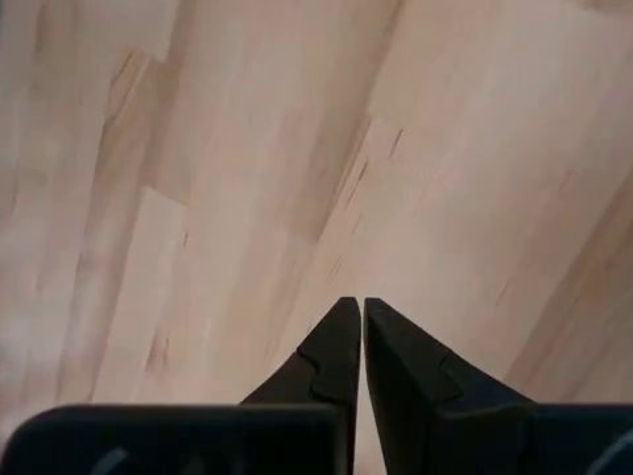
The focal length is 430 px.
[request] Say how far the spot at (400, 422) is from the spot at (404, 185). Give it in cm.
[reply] Approx. 14.5 centimeters.
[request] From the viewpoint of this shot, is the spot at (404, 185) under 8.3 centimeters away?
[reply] No.
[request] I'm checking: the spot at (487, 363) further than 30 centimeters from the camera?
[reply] No.
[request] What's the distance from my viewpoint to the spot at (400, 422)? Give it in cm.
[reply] Approx. 7.4 centimeters.
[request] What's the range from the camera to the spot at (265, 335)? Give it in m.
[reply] Approx. 0.255 meters.
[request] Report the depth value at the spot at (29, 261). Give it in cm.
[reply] Approx. 37.0 centimeters.
